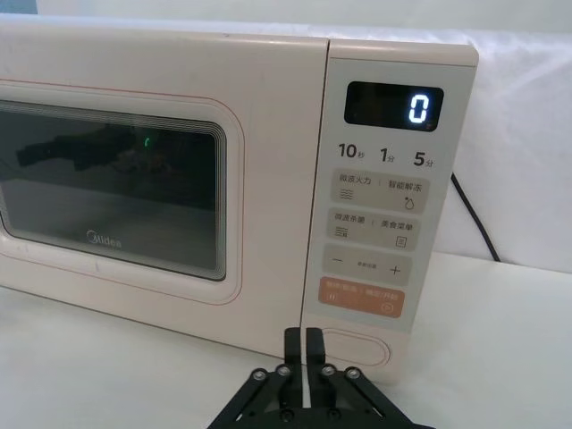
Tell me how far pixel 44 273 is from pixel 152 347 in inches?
5.10

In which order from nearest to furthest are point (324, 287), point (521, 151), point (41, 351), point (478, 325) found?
1. point (324, 287)
2. point (41, 351)
3. point (478, 325)
4. point (521, 151)

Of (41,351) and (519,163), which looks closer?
(41,351)

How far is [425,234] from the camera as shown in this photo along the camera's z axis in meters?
0.219

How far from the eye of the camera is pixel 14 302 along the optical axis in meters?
0.351

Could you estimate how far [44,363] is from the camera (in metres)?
0.284

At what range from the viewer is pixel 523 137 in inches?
17.15

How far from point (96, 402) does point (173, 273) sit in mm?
106

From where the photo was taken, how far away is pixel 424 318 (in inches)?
14.64

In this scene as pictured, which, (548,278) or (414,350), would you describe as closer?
(414,350)

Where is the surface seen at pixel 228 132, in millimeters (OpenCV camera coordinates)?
(-40, -57, 231)

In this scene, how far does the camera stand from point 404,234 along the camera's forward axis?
0.731 ft

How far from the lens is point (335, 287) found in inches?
9.79

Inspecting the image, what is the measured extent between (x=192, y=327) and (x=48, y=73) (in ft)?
0.730

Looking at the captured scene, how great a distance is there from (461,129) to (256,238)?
0.147 m

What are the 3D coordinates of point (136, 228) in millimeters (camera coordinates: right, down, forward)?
(-125, 7, 287)

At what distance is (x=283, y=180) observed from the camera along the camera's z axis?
9.09 inches
